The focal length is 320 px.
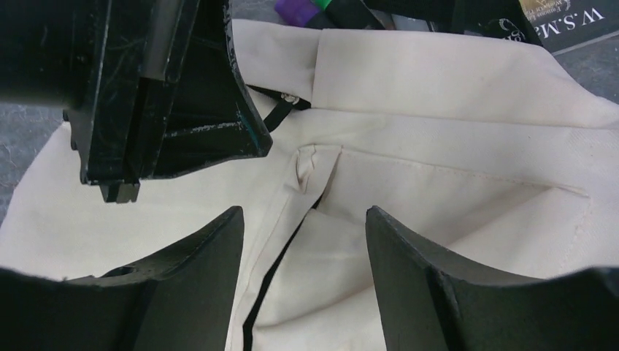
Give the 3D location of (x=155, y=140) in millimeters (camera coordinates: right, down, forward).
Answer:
(-58, -14, 119)

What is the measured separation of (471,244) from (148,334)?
0.564 feet

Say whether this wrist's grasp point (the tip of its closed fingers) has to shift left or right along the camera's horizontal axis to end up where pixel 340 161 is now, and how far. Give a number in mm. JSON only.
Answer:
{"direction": "right", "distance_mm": 23}

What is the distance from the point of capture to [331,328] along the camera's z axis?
0.195m

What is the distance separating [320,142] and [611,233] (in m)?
0.166

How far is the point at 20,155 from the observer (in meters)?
0.284

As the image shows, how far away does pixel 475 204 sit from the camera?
7.01 inches

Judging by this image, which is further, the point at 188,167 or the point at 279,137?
the point at 279,137

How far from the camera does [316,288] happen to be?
0.199 metres

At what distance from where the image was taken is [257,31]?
238 millimetres

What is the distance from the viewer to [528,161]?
17.0cm

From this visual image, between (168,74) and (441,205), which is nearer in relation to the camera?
(168,74)

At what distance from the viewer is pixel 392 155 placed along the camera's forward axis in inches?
7.99

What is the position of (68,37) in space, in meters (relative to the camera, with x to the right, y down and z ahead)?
(-0.066, -0.038, 0.086)

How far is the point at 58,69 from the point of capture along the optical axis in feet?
0.294

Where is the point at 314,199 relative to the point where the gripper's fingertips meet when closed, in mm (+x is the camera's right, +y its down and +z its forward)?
(6, -2, 53)

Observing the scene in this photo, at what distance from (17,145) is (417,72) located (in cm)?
34.7

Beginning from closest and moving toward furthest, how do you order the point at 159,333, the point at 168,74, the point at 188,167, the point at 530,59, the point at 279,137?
the point at 159,333
the point at 168,74
the point at 188,167
the point at 530,59
the point at 279,137

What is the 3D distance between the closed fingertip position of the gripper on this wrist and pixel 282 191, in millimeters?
65

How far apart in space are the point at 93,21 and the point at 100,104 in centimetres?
2.3

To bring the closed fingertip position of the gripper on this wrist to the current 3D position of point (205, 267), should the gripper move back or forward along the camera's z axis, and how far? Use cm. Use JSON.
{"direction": "back", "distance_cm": 5.6}

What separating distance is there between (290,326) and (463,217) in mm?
125

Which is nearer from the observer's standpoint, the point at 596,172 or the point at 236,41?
the point at 596,172

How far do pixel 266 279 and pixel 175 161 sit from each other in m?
0.101

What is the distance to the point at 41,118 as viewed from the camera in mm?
285

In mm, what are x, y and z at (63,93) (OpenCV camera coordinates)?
(-75, -25, 96)

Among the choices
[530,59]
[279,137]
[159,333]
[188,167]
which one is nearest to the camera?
[159,333]
